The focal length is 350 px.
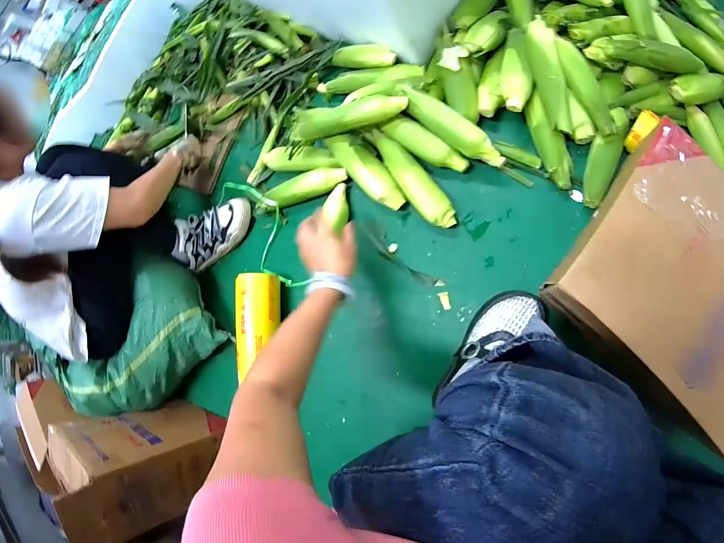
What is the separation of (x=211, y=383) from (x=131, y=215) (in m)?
0.46

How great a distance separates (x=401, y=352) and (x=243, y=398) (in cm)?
37.1

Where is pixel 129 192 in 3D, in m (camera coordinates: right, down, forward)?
(-0.452, -0.156, 0.543)

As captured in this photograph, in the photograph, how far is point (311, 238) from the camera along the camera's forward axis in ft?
1.80

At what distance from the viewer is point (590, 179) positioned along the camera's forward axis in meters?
0.48

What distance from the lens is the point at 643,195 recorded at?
30.2cm

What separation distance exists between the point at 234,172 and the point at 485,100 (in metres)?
0.62

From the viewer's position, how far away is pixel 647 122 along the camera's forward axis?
39.8 centimetres

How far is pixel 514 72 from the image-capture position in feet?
1.59

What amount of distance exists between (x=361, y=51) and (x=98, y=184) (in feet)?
1.97

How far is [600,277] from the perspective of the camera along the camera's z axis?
0.33 metres

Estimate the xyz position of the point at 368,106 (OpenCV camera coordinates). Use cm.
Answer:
(0.6, -29.7, 57.0)

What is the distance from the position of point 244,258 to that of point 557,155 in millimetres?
696

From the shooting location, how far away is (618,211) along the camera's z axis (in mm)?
318

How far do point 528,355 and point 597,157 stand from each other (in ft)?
1.27

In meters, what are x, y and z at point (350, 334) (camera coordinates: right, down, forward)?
(-0.023, 0.124, 0.677)

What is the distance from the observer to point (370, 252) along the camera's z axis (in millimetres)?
666

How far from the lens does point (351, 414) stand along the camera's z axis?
2.114 ft
